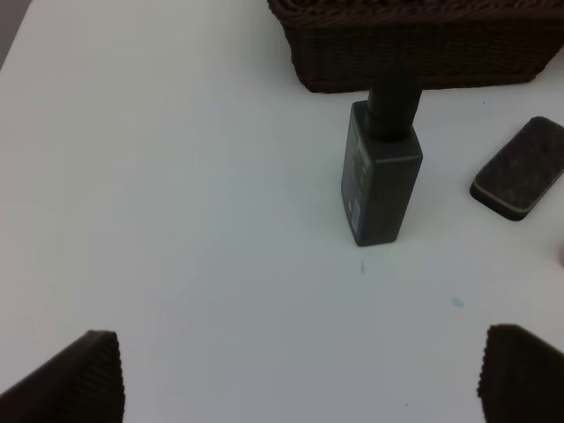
tcp to the dark brown basket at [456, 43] along the approach axis, how far Answer: 38.4 cm
Horizontal alignment with the dark brown basket requires moving which way, left or right? Answer: right
Up or down, and how much, to bring the fingers in line with the dark brown basket in the wrist camera picture? Answer: up 3.0 cm
